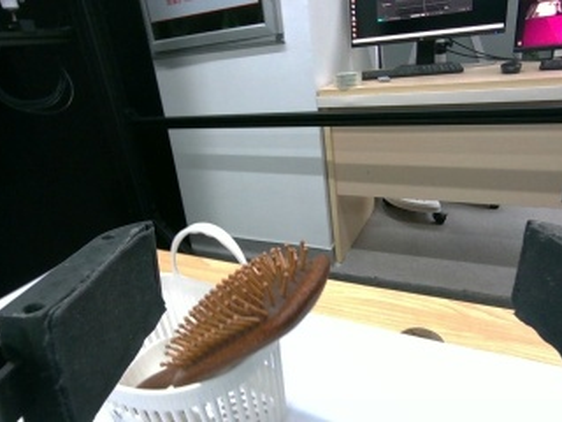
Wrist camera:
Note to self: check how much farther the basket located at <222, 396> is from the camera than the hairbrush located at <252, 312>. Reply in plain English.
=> It's 0.04m farther away.
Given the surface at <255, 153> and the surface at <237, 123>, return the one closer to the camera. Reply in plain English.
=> The surface at <237, 123> sits closer.
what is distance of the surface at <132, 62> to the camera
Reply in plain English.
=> 1.41m.
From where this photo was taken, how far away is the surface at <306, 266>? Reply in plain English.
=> About 0.23m.
